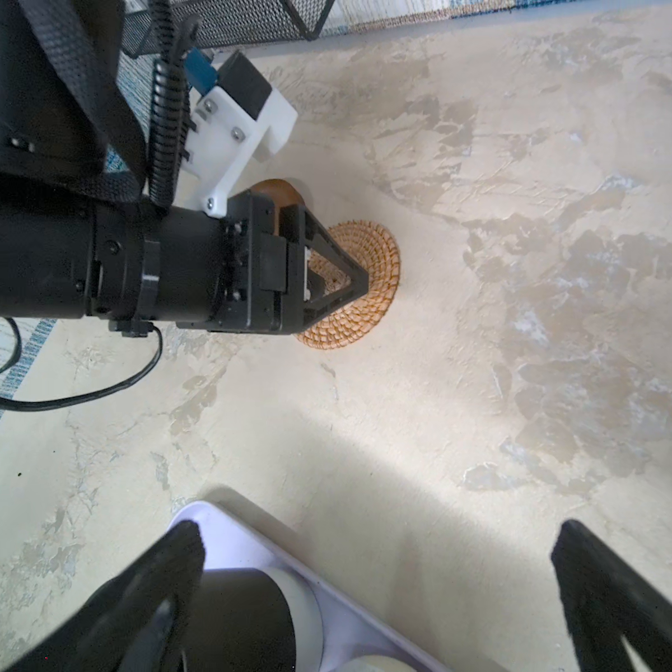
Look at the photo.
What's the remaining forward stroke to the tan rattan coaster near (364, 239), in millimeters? 245
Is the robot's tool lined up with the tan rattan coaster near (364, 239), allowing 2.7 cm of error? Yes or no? Yes.
